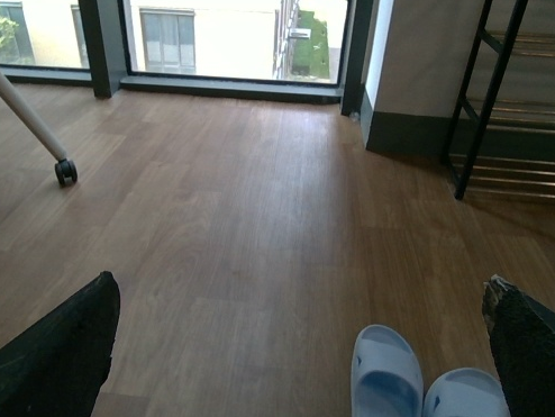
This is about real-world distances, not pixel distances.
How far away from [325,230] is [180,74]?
3.334ft

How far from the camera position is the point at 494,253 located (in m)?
0.878

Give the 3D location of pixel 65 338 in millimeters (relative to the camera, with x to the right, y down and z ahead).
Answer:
(-36, 22, 75)

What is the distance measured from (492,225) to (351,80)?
650mm

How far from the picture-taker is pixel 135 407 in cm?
59.7

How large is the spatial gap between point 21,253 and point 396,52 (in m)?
0.956

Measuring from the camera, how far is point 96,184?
1.026 m

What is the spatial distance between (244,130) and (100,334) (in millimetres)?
1241

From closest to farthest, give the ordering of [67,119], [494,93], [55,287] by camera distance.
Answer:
[55,287]
[494,93]
[67,119]

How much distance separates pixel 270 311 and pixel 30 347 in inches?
26.88

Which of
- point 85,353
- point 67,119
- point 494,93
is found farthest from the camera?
point 67,119

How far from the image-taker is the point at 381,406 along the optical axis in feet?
1.807

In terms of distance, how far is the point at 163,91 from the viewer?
60.92 inches

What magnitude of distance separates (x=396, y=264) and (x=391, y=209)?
17.9 centimetres

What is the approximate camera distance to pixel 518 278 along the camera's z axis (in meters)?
0.824

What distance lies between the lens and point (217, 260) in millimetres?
832

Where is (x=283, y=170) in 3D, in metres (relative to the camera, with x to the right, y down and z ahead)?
(0.014, -0.095, 1.113)

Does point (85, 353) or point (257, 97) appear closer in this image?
point (85, 353)

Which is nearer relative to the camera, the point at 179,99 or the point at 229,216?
the point at 229,216

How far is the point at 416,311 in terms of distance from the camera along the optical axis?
750 millimetres

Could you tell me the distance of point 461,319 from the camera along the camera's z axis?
740 millimetres

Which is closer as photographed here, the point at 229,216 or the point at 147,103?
the point at 229,216

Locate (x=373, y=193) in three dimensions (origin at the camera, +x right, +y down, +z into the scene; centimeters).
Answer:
(21.8, -3.4, 103.7)
